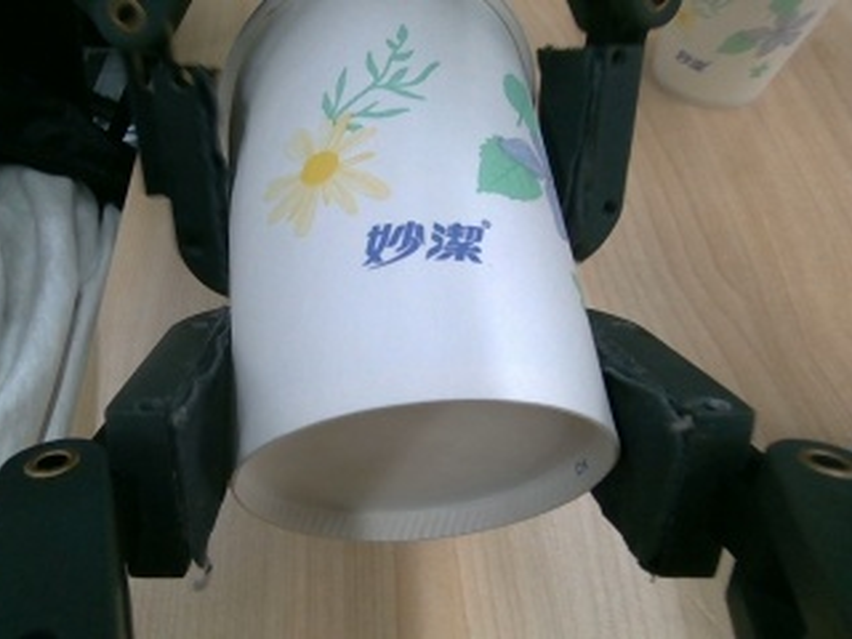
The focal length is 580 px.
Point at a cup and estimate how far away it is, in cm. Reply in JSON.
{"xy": [416, 291], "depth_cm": 6.7}
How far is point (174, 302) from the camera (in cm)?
24.1
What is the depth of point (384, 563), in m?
0.184
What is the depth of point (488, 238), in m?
0.071
